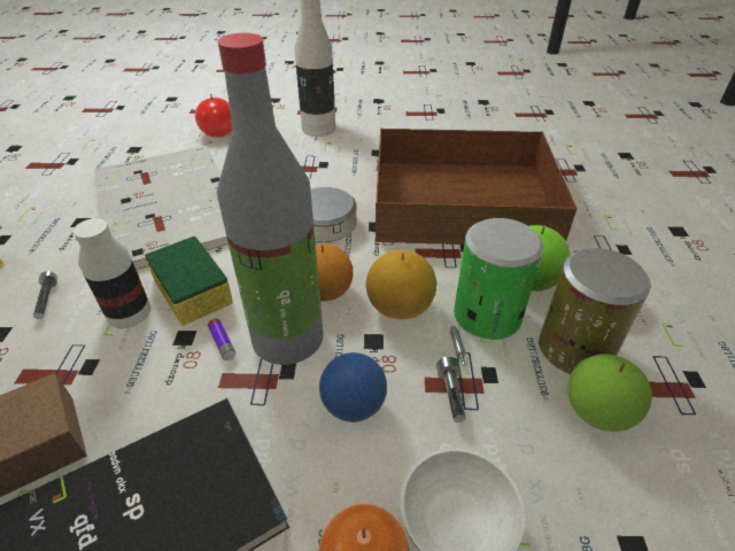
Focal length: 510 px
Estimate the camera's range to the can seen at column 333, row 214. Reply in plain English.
65.0 cm or so.
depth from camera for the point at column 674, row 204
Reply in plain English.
The point at column 674, row 204 sits about 72.7 cm away.
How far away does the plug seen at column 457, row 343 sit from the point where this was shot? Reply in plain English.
The camera is 52.5 cm from the plug seen at column 457, row 343.
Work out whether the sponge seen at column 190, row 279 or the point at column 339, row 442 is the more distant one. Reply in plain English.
That would be the sponge seen at column 190, row 279.
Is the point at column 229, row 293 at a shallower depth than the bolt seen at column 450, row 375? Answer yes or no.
no
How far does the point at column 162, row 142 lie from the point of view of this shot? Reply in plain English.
About 86.2 cm.
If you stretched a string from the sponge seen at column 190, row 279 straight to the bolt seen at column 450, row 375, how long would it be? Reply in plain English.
They're about 29.3 cm apart.
